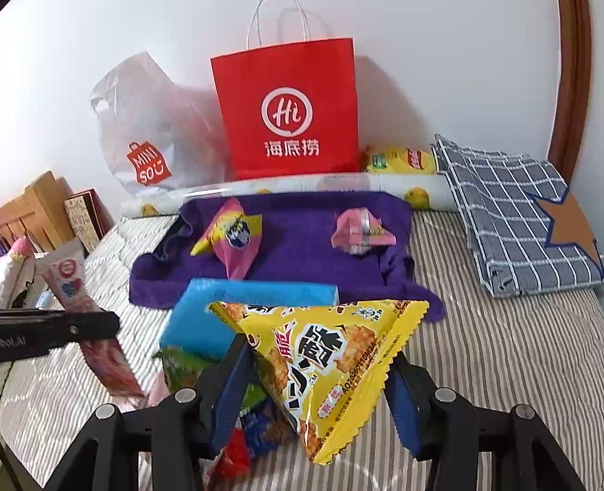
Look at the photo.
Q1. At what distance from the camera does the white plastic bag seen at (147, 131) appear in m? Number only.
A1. 0.427

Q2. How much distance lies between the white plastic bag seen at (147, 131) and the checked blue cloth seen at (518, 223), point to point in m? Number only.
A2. 0.621

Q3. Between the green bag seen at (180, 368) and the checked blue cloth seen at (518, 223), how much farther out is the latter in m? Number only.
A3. 0.148

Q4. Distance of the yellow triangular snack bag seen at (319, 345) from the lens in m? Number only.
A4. 0.098

